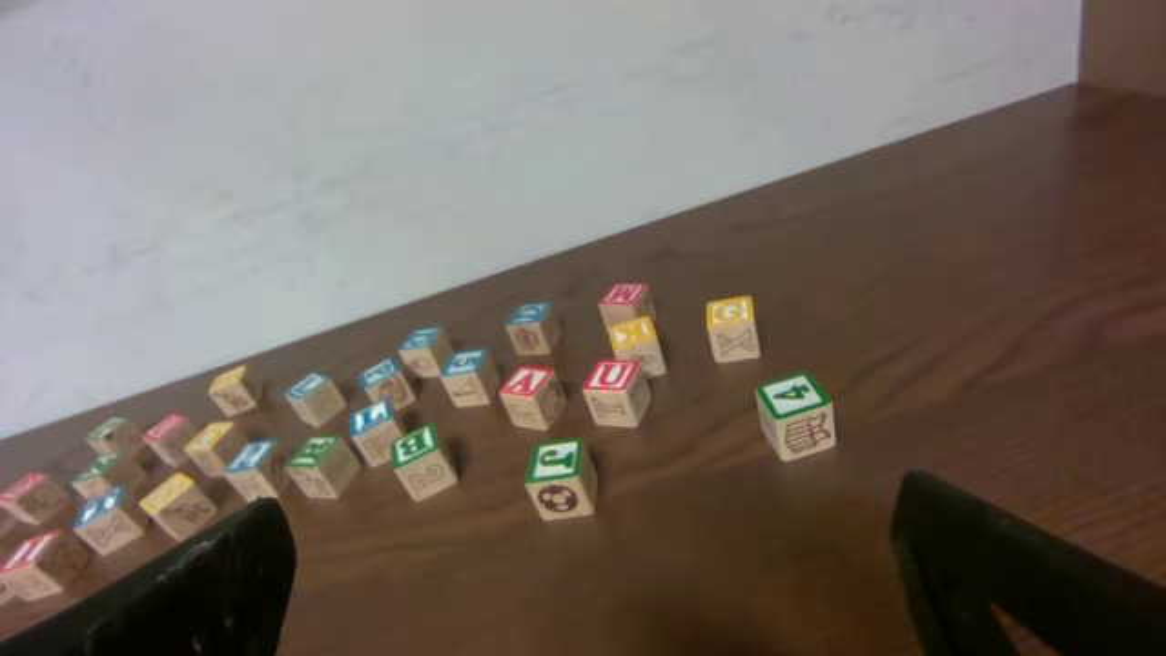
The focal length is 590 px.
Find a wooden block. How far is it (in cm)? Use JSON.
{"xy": [560, 472], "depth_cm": 31.2}
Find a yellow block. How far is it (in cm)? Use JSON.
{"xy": [629, 334], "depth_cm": 40.1}
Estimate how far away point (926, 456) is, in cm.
28.7
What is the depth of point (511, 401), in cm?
39.0
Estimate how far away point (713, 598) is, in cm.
26.0
